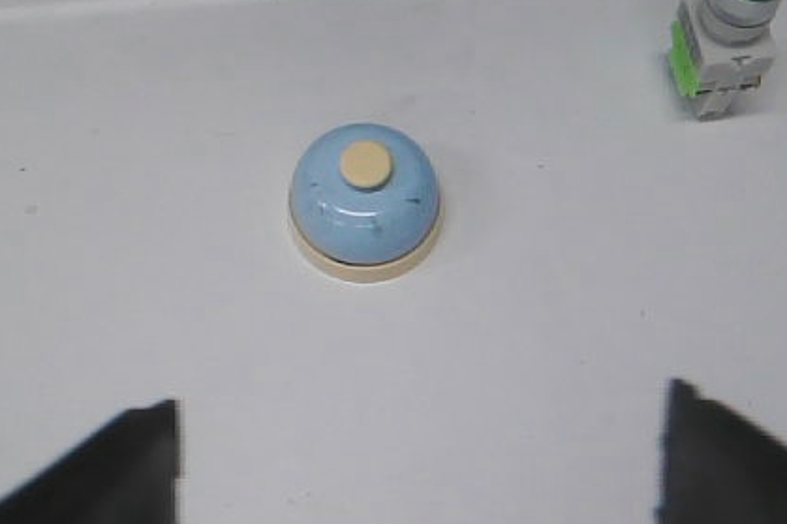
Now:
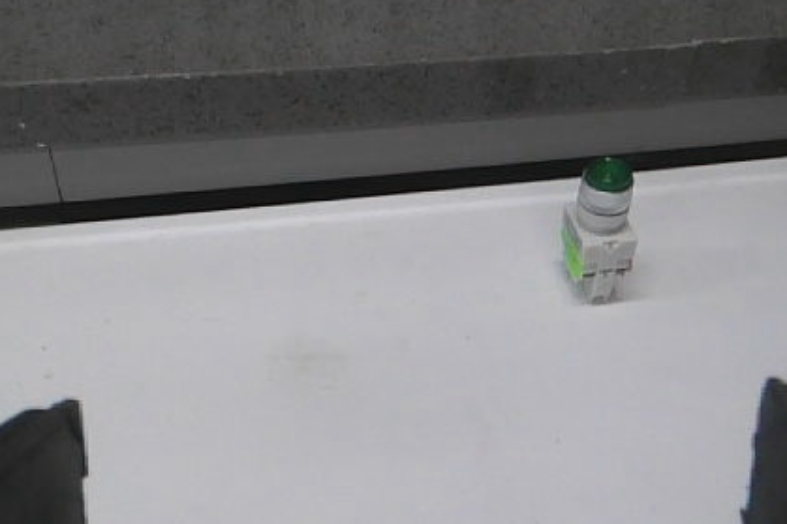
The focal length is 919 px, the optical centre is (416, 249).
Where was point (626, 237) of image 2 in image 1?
[762, 51]
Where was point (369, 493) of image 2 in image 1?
[419, 379]
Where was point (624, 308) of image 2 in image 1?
[739, 126]
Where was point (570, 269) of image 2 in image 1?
[677, 76]
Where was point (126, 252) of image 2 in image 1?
[114, 32]
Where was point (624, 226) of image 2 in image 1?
[762, 36]
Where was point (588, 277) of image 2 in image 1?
[702, 94]
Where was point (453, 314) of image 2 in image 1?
[525, 133]
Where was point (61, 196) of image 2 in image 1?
out of view
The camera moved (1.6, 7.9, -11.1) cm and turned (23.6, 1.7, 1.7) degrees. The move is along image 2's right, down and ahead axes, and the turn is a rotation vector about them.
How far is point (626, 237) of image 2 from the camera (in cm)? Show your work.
In image 1: (762, 51)
Lens distortion: small
With the camera's turn undone = (762, 51) rotated by (-23.6, -1.7, -1.7) degrees = (729, 425)
Parallax in y = 425 - 237 = 188 px
Pixels from centre = 425 - 249 = 176 px
Depth = (focal length * move down - pixels from centre * move ahead) / parallax = (919 * 7.9 - 176 * (-11.1)) / 188 = (7260.1 - (-1953.6)) / 188 = 9213.7 / 188 = 49.0 cm
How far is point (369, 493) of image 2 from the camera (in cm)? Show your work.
In image 1: (419, 379)
Lens distortion: small
With the camera's turn undone = (419, 379) rotated by (-23.6, -1.7, -1.7) degrees = (400, 816)
Parallax in y = 816 - 493 = 323 px
Pixels from centre = 816 - 249 = 567 px
Depth = (focal length * move down - pixels from centre * move ahead) / parallax = (919 * 7.9 - 567 * (-11.1)) / 323 = (7260.1 - (-6293.7)) / 323 = 13553.8 / 323 = 42.0 cm
